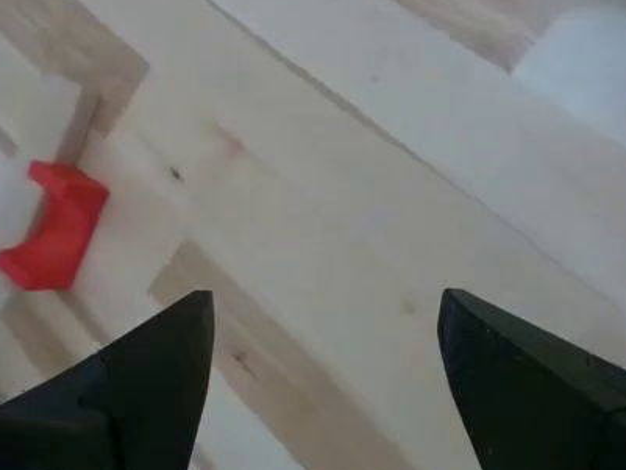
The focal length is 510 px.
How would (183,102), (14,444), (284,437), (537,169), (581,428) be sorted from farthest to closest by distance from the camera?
1. (183,102)
2. (284,437)
3. (537,169)
4. (581,428)
5. (14,444)

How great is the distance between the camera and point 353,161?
216 mm

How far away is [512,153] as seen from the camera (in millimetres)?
193

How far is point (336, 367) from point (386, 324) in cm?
2.9

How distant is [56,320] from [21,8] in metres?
0.190

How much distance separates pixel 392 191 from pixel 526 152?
0.169 ft

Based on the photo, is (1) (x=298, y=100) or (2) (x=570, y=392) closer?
(2) (x=570, y=392)

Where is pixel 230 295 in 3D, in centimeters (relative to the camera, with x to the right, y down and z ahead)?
(-3.9, 2.8, 23.6)

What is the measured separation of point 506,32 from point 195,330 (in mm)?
170

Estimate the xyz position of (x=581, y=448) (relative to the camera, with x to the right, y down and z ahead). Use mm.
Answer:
(33, 26, 64)

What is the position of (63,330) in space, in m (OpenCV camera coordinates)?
(-0.140, 0.053, 0.274)

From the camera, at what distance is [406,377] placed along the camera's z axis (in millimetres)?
206

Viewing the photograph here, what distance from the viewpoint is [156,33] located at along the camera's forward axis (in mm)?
254

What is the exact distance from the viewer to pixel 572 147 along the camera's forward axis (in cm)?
18.6

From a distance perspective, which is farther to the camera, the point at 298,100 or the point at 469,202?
the point at 298,100

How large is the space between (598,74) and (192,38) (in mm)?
177

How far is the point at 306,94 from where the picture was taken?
0.224 metres

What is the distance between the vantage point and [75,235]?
0.261 metres

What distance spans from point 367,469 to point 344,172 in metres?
0.124

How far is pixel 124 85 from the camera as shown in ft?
0.857

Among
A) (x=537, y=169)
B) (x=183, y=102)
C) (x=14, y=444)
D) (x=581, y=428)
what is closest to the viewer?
(x=14, y=444)

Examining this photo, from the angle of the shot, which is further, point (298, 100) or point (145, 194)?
point (145, 194)

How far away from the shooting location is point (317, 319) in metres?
0.220
